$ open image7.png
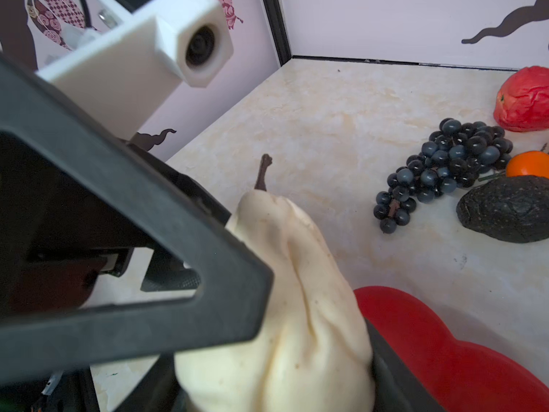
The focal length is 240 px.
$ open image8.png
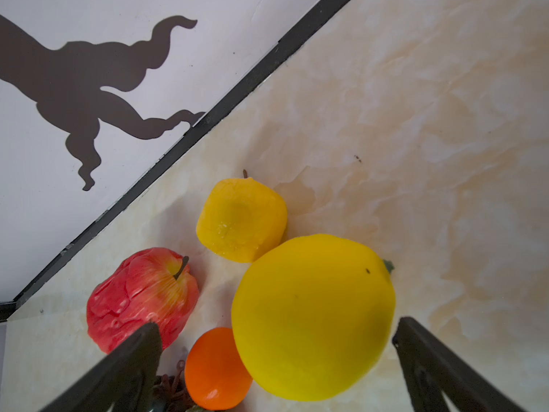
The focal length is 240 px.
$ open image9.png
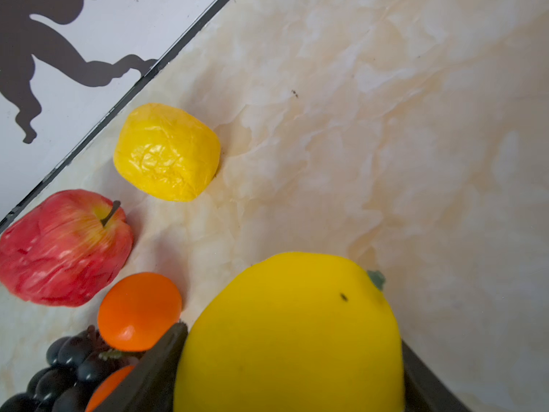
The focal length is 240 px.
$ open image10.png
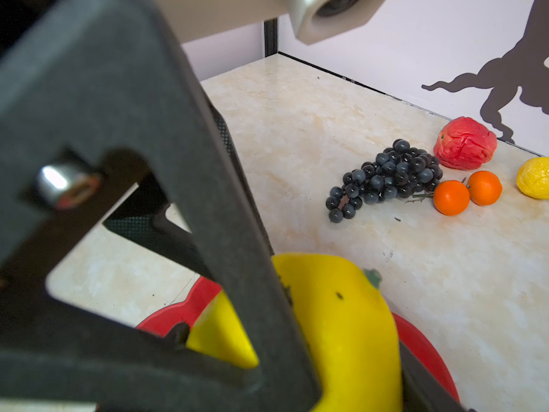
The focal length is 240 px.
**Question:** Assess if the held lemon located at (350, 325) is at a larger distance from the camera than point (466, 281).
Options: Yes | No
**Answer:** No

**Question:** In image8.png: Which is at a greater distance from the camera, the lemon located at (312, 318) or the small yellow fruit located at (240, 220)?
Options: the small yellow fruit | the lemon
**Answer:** the small yellow fruit

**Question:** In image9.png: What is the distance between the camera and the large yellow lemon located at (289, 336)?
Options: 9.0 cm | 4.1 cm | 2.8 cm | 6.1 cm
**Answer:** 6.1 cm

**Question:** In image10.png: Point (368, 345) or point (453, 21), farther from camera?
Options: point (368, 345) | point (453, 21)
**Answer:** point (453, 21)

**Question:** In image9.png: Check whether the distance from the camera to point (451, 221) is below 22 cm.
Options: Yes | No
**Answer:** Yes

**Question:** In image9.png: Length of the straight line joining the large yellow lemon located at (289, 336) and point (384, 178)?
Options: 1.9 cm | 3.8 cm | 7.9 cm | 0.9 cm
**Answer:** 7.9 cm

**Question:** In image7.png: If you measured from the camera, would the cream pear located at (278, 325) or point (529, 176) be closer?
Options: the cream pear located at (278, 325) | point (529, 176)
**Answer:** the cream pear located at (278, 325)

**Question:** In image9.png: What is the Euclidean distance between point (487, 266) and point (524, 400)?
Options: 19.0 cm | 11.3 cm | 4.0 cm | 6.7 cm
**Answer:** 4.0 cm

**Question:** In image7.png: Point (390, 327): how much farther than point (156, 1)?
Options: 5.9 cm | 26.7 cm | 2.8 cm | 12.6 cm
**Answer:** 12.6 cm

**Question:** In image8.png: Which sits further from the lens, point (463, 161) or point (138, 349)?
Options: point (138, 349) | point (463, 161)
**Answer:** point (463, 161)

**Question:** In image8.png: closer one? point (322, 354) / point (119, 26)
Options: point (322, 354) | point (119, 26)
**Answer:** point (322, 354)

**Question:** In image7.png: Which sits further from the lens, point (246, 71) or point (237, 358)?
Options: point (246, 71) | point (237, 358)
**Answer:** point (246, 71)

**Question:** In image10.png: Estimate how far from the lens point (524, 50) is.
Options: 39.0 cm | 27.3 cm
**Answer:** 39.0 cm

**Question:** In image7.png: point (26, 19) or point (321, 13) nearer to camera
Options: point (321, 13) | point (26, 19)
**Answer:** point (26, 19)

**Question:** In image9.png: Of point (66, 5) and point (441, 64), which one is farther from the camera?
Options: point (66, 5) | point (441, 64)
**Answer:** point (66, 5)

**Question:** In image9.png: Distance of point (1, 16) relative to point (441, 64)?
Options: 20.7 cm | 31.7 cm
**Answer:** 31.7 cm

